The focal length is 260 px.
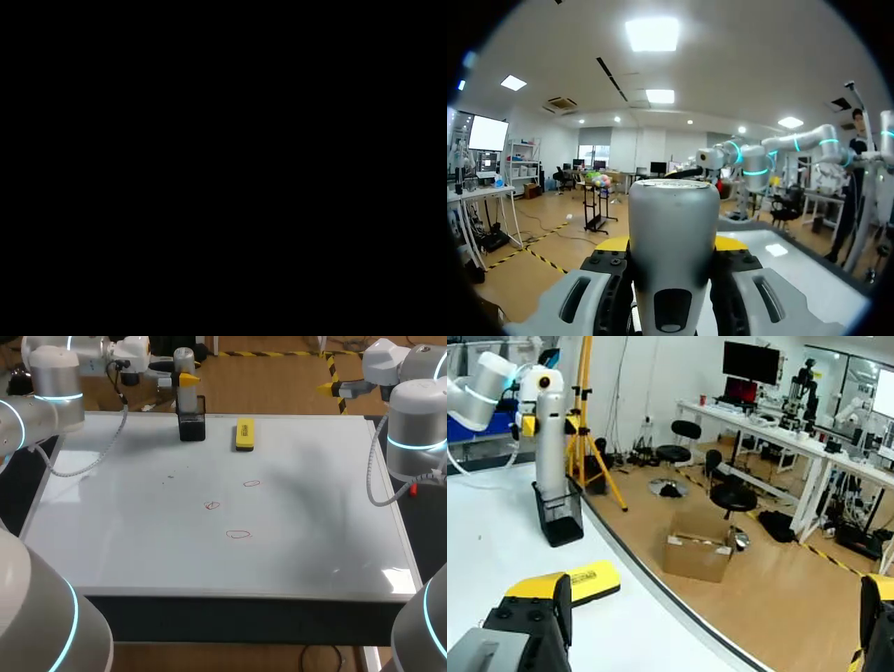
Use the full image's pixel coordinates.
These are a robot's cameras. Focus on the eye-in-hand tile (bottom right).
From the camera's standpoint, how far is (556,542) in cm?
42.7

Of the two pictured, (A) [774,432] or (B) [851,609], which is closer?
(B) [851,609]

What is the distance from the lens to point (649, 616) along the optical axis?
1.114 ft

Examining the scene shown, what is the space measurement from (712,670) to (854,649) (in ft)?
4.181

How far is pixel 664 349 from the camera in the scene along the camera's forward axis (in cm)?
266.5

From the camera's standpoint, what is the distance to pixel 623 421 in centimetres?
282.0

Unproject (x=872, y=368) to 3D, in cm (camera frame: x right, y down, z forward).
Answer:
(412.5, -273.1, 354.7)

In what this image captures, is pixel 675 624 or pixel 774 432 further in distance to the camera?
pixel 774 432

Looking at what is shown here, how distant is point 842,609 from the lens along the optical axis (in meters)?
1.223

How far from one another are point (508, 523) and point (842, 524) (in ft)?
8.133

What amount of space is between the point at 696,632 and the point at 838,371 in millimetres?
6020

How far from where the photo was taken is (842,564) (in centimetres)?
160.5

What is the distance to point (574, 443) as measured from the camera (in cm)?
196.8

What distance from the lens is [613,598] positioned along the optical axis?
1.182ft

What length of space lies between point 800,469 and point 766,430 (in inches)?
82.31

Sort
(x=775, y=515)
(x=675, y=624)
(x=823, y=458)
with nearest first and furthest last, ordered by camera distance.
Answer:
(x=675, y=624) → (x=823, y=458) → (x=775, y=515)

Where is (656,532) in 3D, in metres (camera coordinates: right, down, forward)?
(-0.102, 0.199, 1.818)
